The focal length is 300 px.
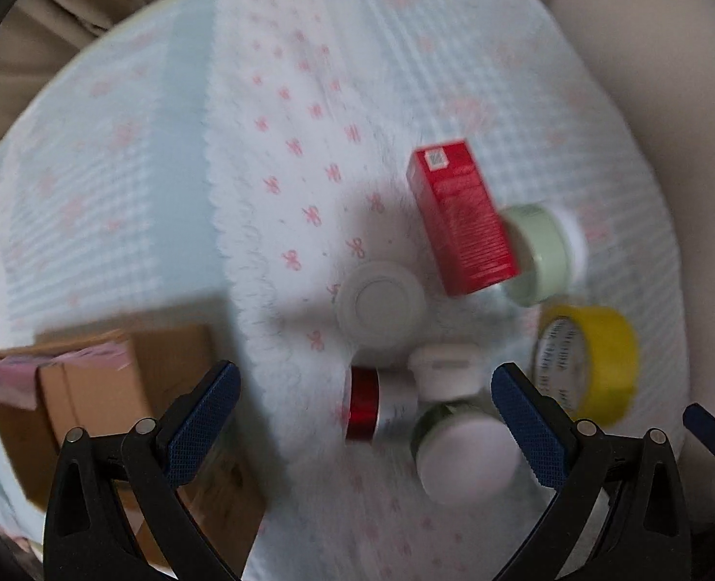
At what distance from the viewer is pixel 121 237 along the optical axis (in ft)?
0.659

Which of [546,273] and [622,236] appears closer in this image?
[546,273]

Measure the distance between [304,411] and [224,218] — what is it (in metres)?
0.149

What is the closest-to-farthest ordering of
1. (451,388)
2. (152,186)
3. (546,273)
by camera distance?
1. (546,273)
2. (451,388)
3. (152,186)

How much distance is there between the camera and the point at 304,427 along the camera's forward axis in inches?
7.48

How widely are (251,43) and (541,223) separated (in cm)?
31.3

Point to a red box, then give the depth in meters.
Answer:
[459, 220], 0.164 meters

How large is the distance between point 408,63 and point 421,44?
3.7 cm

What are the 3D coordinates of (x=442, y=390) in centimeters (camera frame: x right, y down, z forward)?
(5.5, 6.5, 18.1)

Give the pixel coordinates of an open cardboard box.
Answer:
[109, 399]

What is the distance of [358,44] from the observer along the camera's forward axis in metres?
0.214

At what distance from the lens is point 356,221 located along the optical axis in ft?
0.658

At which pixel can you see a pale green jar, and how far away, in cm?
[544, 253], 14.2 cm

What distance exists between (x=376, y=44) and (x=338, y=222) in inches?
7.50

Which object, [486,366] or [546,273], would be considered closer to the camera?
[546,273]

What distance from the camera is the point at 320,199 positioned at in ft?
0.662

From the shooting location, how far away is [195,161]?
0.672 ft

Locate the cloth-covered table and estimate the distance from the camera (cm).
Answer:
(318, 103), 20.8 cm

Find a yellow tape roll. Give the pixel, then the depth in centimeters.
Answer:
(595,361), 11.4 centimeters

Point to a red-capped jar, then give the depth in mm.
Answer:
(372,404), 160 mm

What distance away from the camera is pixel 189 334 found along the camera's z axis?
0.578ft

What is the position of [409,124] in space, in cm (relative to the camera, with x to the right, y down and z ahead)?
(4.0, -13.0, 20.6)

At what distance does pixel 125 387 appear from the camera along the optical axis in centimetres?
11.0
